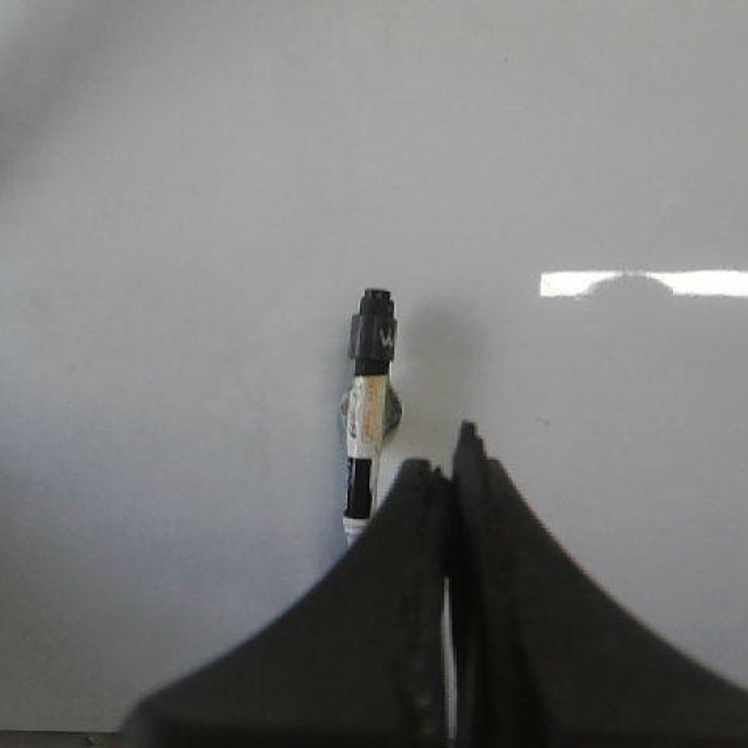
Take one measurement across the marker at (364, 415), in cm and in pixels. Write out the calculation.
Physical span ≈ 1.8 cm
Edges: (346, 414), (384, 417)
Span in the image = √((384 - 346)² + (417 - 414)²) = 38 px
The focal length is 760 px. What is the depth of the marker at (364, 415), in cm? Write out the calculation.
Distance = focal length · physical span / span in the image = 760 · 1.8 / 38 = 36.0 cm
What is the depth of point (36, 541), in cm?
39.3
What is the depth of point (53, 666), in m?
0.399
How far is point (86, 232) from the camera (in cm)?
39.1
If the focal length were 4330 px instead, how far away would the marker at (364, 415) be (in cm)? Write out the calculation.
Distance = focal length · physical span / span in the image = 4330 · 1.8 / 38 = 205.1 cm
